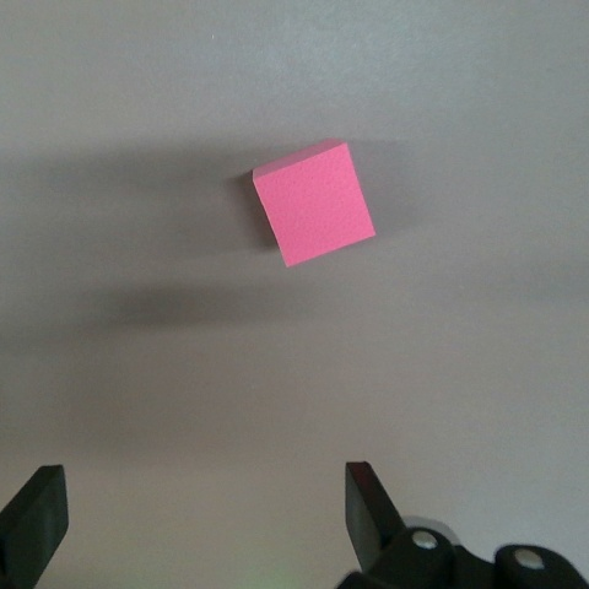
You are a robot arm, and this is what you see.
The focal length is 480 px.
To reach the pink block, how far do I go left or right, up or down, forward or back?
(A) left 5.7 centimetres, down 10.8 centimetres, forward 14.2 centimetres (B) right 5.7 centimetres, up 10.8 centimetres, forward 14.2 centimetres (C) right 5.7 centimetres, down 10.8 centimetres, forward 14.2 centimetres (D) left 5.7 centimetres, up 10.8 centimetres, forward 14.2 centimetres
=> (B) right 5.7 centimetres, up 10.8 centimetres, forward 14.2 centimetres
